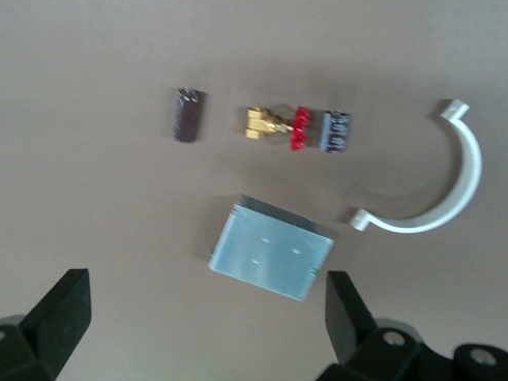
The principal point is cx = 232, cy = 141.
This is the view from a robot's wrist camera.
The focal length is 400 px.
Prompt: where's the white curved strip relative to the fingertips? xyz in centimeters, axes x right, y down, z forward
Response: (29.1, 1.4, 33.7)

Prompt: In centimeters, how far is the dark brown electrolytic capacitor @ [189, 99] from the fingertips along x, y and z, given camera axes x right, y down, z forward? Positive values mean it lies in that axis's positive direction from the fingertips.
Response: (-4.0, -11.1, 30.9)

